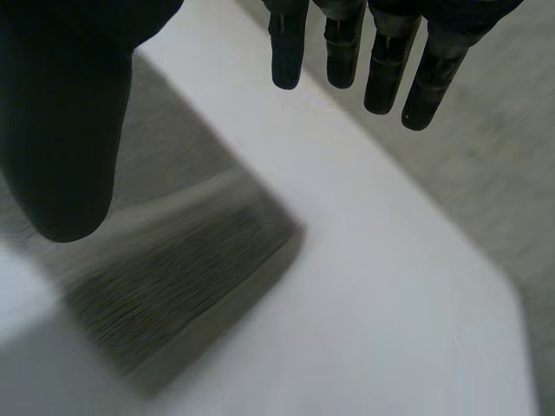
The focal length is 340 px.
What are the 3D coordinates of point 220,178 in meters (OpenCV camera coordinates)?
(-0.051, -0.026, 0.325)

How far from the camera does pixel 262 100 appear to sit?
18.56 inches

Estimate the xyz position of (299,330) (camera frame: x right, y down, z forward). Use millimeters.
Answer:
(21, 105, 284)

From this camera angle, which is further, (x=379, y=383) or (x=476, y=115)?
(x=476, y=115)

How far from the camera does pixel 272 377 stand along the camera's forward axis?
250mm

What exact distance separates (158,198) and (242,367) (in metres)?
0.142

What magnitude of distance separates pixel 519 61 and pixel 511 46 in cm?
2.6

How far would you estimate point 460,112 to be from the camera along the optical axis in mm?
565

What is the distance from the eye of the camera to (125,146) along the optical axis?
0.918ft

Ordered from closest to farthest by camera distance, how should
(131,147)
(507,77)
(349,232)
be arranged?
(131,147) < (349,232) < (507,77)

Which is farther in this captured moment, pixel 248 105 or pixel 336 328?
pixel 248 105

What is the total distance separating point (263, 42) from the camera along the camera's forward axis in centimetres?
62.7

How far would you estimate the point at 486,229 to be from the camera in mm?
609

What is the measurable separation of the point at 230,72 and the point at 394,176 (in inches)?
12.97

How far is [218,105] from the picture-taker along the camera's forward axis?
0.393m

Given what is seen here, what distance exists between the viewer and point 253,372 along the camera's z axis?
0.244 metres

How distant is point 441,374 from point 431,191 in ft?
1.183

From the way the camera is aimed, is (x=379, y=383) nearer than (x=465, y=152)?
Yes

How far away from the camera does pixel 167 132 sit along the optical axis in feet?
1.038

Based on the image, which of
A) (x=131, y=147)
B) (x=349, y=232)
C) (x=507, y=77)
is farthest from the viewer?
(x=507, y=77)

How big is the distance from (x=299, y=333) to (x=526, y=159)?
0.496 metres

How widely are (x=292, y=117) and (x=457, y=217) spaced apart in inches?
14.49

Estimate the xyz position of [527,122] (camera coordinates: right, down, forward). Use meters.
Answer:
(0.393, -0.128, 0.524)
